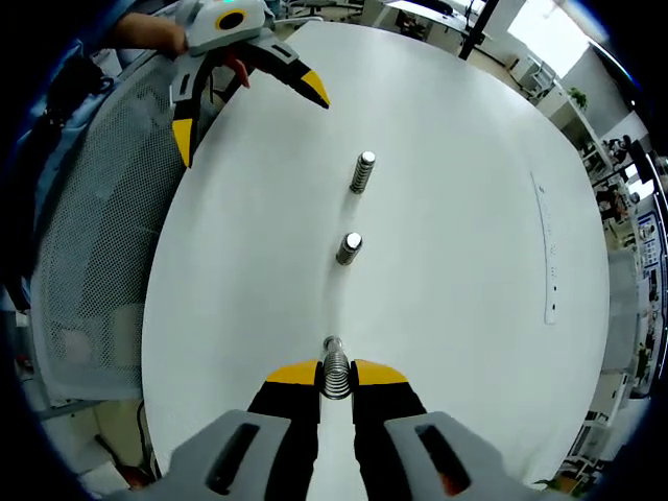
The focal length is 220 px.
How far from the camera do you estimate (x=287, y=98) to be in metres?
0.256

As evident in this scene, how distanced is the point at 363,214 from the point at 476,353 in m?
0.214

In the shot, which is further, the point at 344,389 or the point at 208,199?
the point at 208,199

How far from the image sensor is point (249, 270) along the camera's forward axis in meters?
0.205

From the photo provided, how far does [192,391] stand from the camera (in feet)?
0.557

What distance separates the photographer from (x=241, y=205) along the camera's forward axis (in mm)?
217

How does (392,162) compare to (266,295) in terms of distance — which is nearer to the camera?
(266,295)

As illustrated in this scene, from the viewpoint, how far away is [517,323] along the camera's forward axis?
0.223 meters

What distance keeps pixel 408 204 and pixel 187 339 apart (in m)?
0.287

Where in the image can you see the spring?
(334, 374)

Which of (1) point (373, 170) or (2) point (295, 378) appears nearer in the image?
(2) point (295, 378)

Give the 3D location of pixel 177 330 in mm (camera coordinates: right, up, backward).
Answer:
(-172, -77, -182)

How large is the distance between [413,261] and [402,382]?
162mm

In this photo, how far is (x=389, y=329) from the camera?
0.679 ft

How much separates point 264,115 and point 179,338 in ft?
0.985

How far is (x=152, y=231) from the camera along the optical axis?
0.212 m

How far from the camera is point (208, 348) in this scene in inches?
7.23

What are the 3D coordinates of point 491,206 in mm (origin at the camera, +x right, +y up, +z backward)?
(219, 76, -254)
